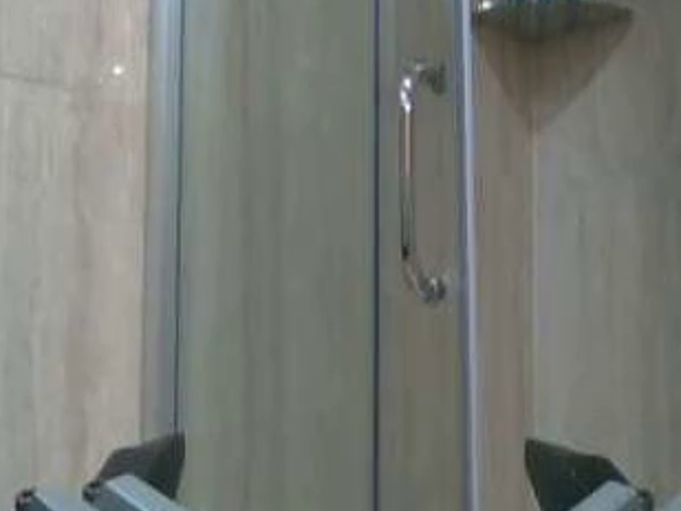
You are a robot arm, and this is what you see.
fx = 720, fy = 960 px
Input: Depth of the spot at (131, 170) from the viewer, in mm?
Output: That's 858 mm.
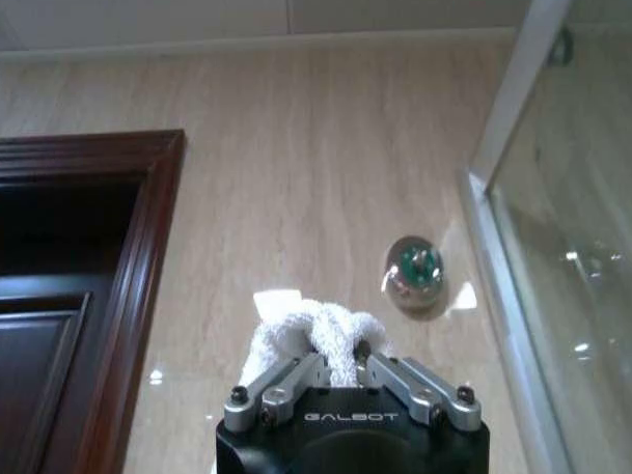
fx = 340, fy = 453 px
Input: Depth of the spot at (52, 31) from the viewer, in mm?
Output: That's 691 mm.
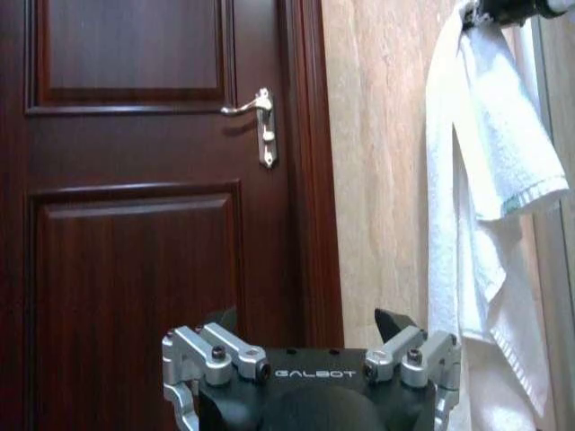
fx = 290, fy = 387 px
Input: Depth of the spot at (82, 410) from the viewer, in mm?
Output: That's 576 mm.
